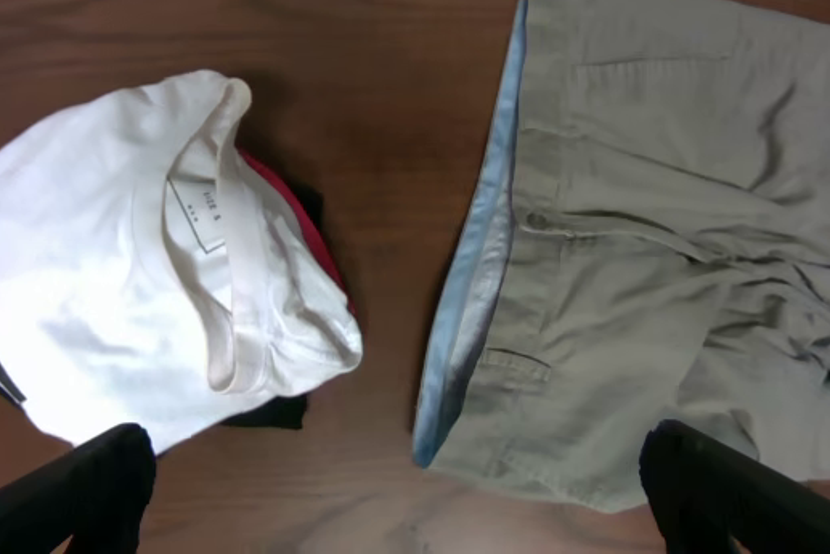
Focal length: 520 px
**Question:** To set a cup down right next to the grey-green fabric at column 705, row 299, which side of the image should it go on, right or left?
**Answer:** right

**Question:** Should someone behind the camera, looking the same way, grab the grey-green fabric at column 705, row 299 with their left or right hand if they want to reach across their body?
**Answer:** left

